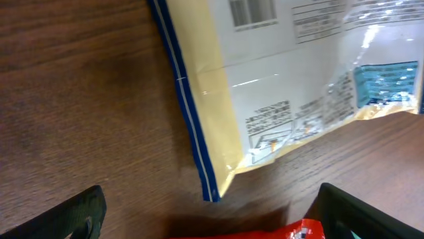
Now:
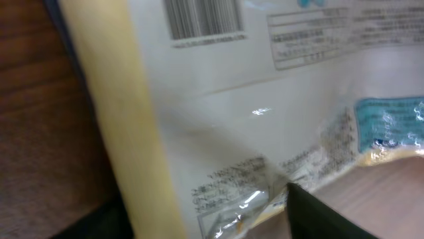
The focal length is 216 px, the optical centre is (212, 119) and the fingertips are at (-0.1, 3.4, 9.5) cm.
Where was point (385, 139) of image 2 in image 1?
[379, 97]
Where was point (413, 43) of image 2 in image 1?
[399, 20]
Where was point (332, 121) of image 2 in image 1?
[335, 81]
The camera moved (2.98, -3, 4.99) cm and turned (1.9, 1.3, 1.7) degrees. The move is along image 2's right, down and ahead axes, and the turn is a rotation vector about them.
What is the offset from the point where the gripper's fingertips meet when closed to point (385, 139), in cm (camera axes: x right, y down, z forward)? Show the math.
Match in image 1: (379, 97)
Lens distortion: small
With the camera's turn undone = (379, 97) rotated by (-1.9, -1.3, -1.7) degrees = (370, 100)
Disparity in y = 100 - 139 = -39 px
Pixels from centre = 100 - 119 = -19 px
Depth = (focal length × move down - pixels from centre × move ahead) / disparity = (216 × (-3) - (-19) × 4.99) / (-39) = (-648 - (-94.81)) / (-39) = -553.19 / (-39) = 14.2 cm
Right of the camera ≈ 11.6 cm
Down from the camera ≈ 1.3 cm
From the fingertips = (right, down, depth) - fingertips = (11.6, 1.3, 14.2) - (-0.1, 3.4, 9.5) = (11.7, -2.1, 4.7) cm
Between the fingers? no
